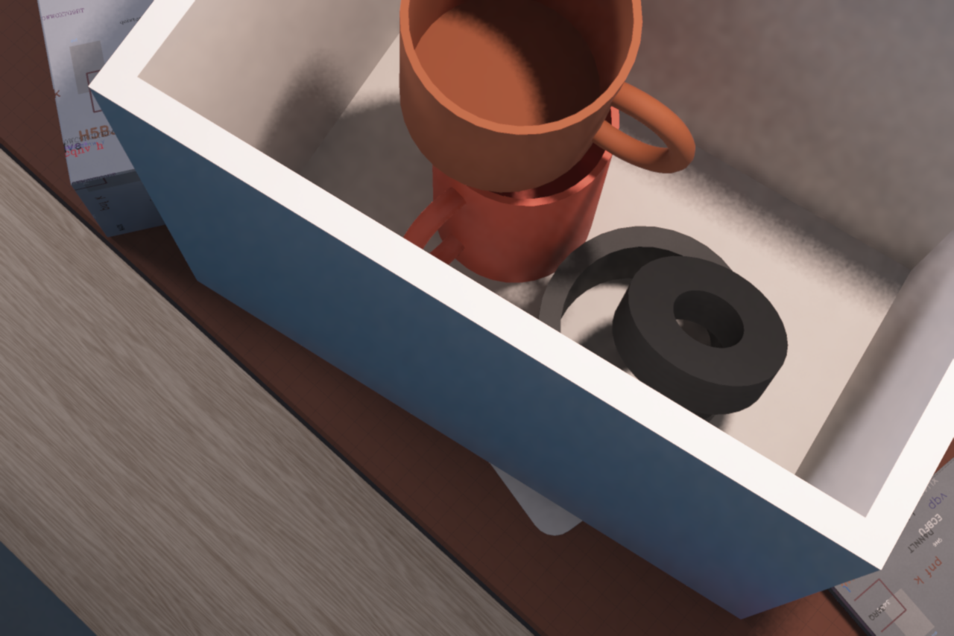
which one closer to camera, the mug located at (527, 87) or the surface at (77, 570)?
the mug located at (527, 87)
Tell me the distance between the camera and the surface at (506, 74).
59.6cm
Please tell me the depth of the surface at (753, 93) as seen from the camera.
63.8cm
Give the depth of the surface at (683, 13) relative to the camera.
61.4cm
